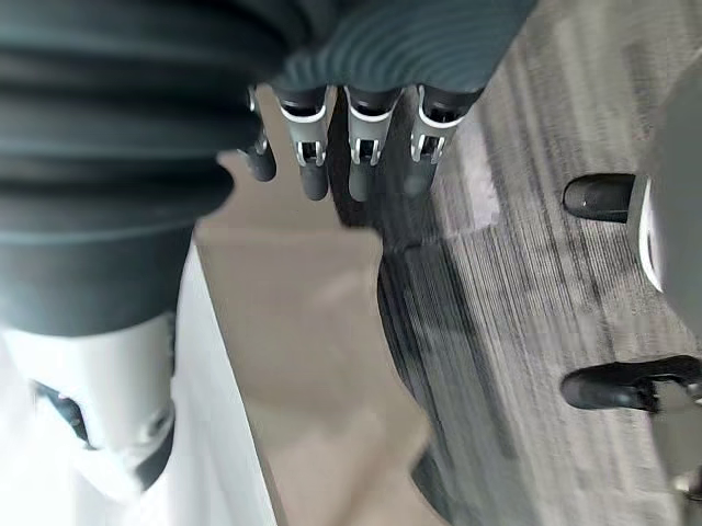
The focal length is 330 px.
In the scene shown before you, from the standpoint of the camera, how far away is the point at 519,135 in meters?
0.552

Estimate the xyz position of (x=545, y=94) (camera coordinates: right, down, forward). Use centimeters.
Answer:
(32.4, -28.9, 52.6)

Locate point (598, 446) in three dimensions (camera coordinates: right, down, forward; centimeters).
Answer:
(43.7, 29.1, 56.0)

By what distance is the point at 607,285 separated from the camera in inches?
20.67

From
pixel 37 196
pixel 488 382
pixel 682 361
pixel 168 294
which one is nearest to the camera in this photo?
pixel 37 196

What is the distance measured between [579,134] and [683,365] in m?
0.376

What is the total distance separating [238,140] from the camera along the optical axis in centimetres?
6.0

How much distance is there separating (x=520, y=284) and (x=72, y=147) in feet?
2.118

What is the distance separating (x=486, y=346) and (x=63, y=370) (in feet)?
2.170

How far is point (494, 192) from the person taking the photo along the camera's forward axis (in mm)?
585

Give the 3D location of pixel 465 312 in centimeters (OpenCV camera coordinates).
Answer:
(23.7, 7.1, 63.6)

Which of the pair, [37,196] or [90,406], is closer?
[37,196]

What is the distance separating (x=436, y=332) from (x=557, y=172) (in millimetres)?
351

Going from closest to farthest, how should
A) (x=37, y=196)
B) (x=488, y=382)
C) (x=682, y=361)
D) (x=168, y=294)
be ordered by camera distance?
(x=37, y=196)
(x=168, y=294)
(x=682, y=361)
(x=488, y=382)

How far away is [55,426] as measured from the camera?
70 millimetres

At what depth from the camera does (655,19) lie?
0.441 m

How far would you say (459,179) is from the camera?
606 mm

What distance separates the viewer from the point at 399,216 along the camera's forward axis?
664 mm

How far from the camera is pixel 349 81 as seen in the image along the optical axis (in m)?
0.079

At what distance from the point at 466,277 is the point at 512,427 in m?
0.297

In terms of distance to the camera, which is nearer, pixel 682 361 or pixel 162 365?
pixel 162 365

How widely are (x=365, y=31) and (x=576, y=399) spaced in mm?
677

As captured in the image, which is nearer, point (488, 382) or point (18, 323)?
point (18, 323)
